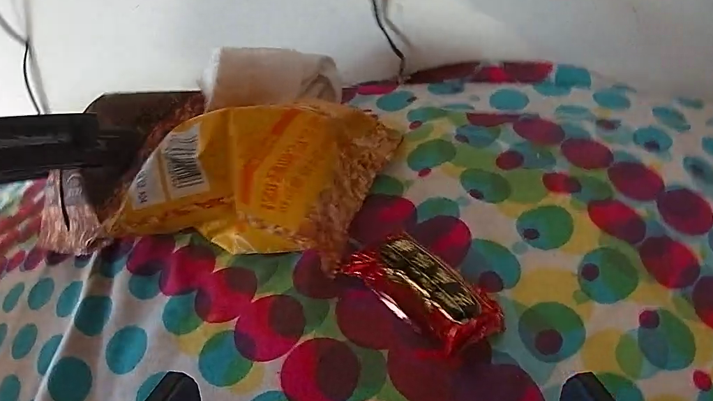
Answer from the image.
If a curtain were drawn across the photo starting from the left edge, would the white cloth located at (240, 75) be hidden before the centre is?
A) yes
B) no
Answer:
A) yes
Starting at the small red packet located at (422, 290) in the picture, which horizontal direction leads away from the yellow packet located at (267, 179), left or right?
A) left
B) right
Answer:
B) right
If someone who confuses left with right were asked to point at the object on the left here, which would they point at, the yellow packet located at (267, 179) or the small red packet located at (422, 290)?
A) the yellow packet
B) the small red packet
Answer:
B) the small red packet
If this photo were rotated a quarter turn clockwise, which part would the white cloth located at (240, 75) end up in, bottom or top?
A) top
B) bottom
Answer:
A) top
